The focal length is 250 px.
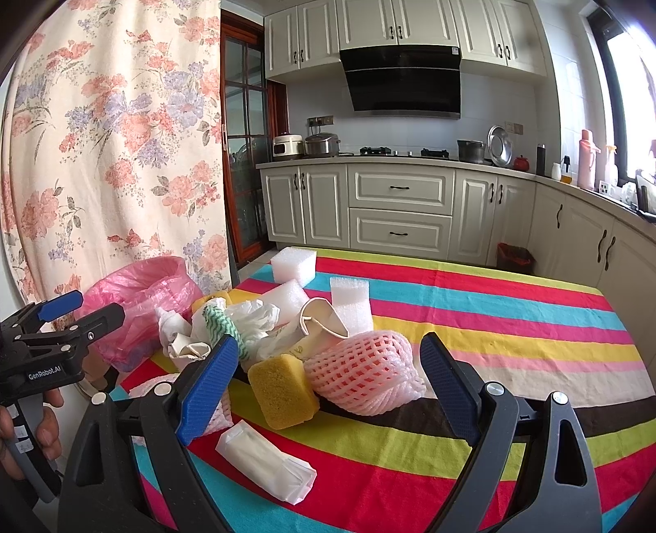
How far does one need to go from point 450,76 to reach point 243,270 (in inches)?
88.61

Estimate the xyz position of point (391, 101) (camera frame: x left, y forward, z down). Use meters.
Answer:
(-0.502, 1.669, -1.370)

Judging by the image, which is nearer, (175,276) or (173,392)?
(173,392)

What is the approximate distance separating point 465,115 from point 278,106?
5.736 feet

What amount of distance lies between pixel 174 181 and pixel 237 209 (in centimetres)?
162.3

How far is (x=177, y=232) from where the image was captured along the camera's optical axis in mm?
599

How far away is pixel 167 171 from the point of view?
523mm

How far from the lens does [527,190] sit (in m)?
1.211

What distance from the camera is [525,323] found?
303 millimetres

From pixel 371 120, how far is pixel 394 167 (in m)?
0.712

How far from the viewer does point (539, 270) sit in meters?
1.131

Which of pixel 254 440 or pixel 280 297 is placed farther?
pixel 280 297

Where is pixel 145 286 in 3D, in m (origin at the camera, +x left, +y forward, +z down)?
(0.414, 0.459, 0.035)

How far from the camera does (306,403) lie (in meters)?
0.202

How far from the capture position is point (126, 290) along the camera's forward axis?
42.8 centimetres

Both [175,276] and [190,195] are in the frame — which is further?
[190,195]

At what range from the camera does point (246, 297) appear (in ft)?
1.433

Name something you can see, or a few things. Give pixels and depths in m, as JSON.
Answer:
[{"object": "striped tablecloth", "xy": [513, 328], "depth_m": 0.301}, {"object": "yellow sponge block", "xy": [283, 390], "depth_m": 0.207}]
